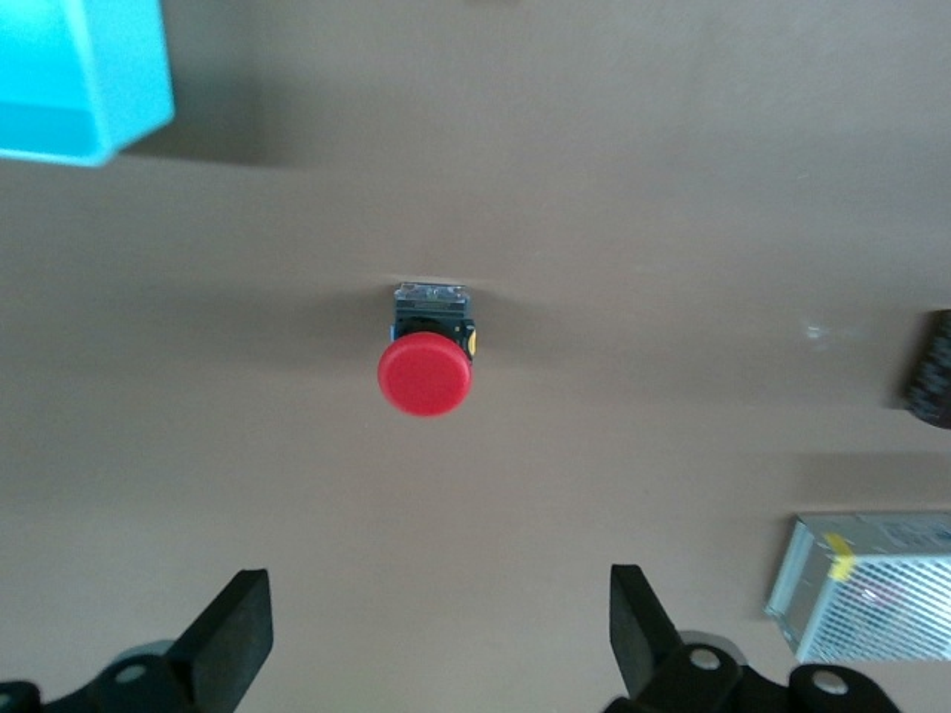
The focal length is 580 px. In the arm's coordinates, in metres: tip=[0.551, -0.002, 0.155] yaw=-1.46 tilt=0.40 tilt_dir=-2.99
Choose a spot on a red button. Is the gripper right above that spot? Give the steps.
Red button: at (424, 372)
Where the gripper would land: (451, 400)
Gap right in the picture ≈ -0.011 m
Gap up in the picture ≈ 0.014 m
Picture right, in the arm's axes = (cos(yaw), sin(yaw)) = (cos(-1.46), sin(-1.46)) = (0.111, -0.994)
Picture up, in the arm's axes = (-sin(yaw), cos(yaw)) = (0.994, 0.111)
Move = gap right × picture right + gap up × picture up = -0.011 × (0.111, -0.994) + 0.014 × (0.994, 0.111) = (0.013, 0.012) m
New position = tip + move = (0.551, -0.002) + (0.013, 0.012) = (0.564, 0.010) m
Length of the move = √(0.013² + 0.012²) = 0.018 m
Lined up (within 0.02 m)? 0.018 < 0.02, so yes
